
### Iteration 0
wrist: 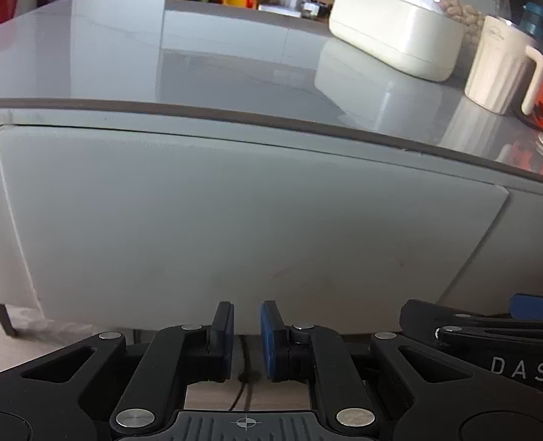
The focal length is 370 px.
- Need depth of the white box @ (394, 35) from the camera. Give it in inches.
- 17.4 inches
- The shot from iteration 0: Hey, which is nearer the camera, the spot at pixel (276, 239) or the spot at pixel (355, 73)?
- the spot at pixel (276, 239)

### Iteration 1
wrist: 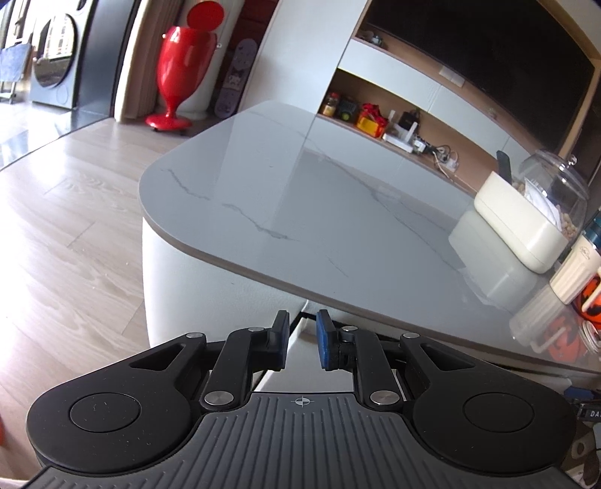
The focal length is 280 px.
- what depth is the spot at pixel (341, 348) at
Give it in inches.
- 3.9 inches
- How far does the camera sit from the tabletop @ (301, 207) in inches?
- 8.9 inches

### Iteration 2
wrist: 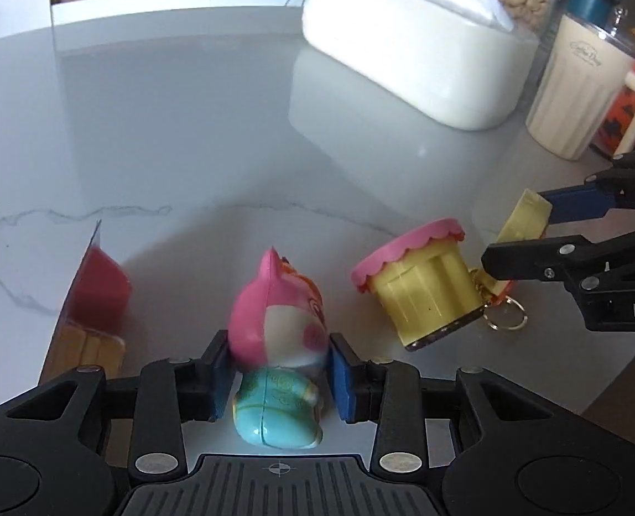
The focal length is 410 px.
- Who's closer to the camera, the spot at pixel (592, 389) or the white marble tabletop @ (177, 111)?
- the spot at pixel (592, 389)
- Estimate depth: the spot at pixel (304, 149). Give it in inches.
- 10.4 inches
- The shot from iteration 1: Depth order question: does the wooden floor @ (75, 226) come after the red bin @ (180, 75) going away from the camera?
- no
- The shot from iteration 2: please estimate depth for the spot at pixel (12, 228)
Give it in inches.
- 6.8 inches
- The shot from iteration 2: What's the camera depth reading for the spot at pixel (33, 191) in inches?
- 7.6 inches
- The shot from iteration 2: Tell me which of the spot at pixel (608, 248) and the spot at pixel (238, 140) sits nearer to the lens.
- the spot at pixel (608, 248)
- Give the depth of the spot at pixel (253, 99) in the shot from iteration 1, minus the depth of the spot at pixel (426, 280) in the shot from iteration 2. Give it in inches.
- 46.6 inches
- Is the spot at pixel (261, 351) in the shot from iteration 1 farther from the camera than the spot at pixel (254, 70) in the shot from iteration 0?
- no
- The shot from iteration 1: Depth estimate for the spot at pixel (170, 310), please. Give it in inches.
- 7.2 inches
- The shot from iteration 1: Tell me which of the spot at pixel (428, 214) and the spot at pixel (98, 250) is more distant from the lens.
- the spot at pixel (98, 250)
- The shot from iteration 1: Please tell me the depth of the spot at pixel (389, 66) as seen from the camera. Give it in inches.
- 45.9 inches
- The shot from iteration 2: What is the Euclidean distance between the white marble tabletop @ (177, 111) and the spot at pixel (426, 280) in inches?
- 8.3 inches
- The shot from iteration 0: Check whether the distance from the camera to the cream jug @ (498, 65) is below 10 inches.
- no
